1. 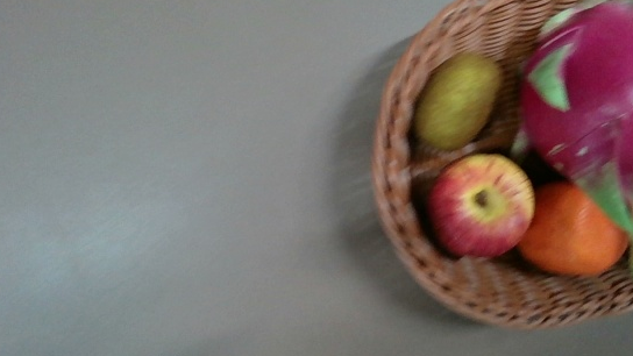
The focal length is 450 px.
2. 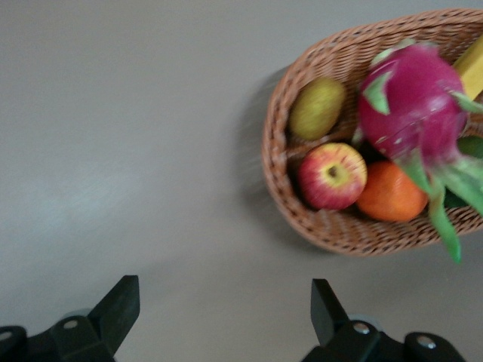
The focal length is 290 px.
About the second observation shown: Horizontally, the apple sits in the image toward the right.
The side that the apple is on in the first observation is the right.
